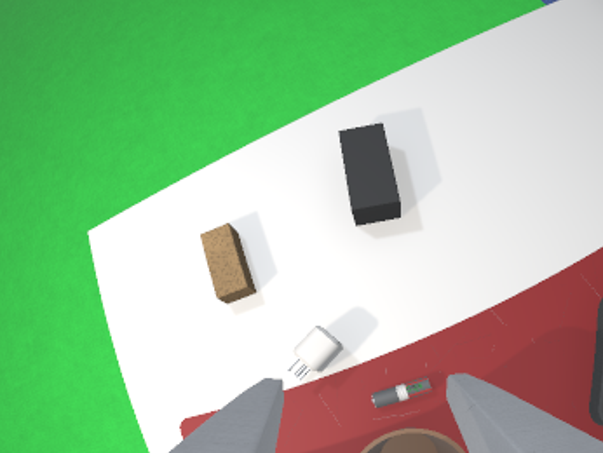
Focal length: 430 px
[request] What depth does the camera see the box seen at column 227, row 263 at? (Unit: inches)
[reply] 16.1 inches.
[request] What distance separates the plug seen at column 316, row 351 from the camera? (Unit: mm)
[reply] 352 millimeters.
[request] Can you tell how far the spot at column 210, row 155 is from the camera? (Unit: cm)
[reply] 130.4 centimeters.
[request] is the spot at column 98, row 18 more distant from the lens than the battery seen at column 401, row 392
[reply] Yes.
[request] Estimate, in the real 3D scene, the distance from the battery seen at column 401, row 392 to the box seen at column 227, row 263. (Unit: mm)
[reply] 197 millimeters.
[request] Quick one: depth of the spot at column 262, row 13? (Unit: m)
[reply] 1.505 meters.
